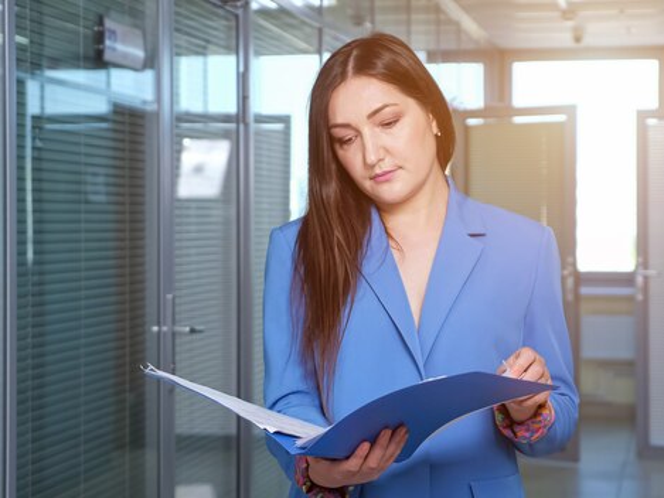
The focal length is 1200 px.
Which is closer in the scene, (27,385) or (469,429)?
(469,429)

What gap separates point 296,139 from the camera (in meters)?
4.99

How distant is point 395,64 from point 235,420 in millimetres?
3185

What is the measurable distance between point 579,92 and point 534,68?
1.50ft

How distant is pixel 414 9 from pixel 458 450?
5918mm

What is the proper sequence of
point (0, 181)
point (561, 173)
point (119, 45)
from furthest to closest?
point (561, 173)
point (119, 45)
point (0, 181)

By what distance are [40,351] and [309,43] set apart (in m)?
2.41

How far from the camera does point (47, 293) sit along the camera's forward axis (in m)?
3.07

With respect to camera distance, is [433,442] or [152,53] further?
[152,53]

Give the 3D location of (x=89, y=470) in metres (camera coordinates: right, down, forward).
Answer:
(-0.67, 0.61, 3.34)

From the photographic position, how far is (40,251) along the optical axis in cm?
301

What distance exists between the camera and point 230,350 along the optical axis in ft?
14.5

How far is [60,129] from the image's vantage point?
3115 mm

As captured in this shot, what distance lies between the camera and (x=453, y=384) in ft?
3.81

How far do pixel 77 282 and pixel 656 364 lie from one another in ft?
16.6

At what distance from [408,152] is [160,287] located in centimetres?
241

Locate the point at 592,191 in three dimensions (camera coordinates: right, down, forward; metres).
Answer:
(2.17, -0.48, 9.89)

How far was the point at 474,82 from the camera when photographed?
902cm

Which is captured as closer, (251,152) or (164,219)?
(164,219)

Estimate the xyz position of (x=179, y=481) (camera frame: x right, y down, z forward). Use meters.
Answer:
(-0.50, 0.77, 3.96)

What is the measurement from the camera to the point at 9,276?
2800 mm

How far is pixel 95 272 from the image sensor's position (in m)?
3.35

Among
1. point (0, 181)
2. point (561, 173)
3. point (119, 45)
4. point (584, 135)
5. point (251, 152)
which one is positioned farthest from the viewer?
point (584, 135)
